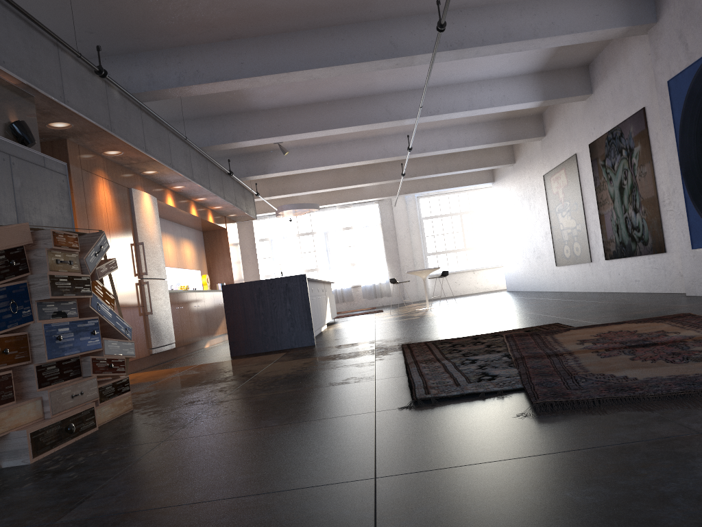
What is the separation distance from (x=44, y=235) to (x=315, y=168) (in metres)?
10.2

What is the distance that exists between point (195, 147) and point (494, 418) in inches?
339

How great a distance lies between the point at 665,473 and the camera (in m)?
1.71

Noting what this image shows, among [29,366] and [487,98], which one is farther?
[487,98]

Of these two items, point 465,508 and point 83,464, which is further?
point 83,464

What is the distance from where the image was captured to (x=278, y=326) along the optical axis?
810 centimetres

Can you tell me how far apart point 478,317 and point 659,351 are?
5.52 meters

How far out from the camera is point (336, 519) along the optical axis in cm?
171

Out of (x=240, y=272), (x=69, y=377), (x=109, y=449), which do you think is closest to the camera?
(x=109, y=449)

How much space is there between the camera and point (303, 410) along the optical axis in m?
3.45

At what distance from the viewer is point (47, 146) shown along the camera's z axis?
6.62 meters

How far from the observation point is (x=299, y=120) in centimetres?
1050

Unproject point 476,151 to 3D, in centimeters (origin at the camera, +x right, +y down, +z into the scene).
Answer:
(269, -337, 1633)

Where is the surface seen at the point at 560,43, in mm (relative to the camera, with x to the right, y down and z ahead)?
(2388, -3034, 7905)

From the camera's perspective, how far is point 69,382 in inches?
144

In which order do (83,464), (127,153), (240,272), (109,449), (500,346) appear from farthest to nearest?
(240,272) → (127,153) → (500,346) → (109,449) → (83,464)

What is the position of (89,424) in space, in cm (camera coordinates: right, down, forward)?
(-173, 89, 366)

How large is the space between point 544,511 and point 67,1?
22.3ft

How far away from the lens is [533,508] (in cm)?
160

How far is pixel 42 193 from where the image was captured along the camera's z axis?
5.04 metres

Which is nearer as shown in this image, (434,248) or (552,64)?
(552,64)

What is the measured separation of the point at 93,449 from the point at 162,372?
4.15 meters

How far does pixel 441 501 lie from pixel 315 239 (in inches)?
807
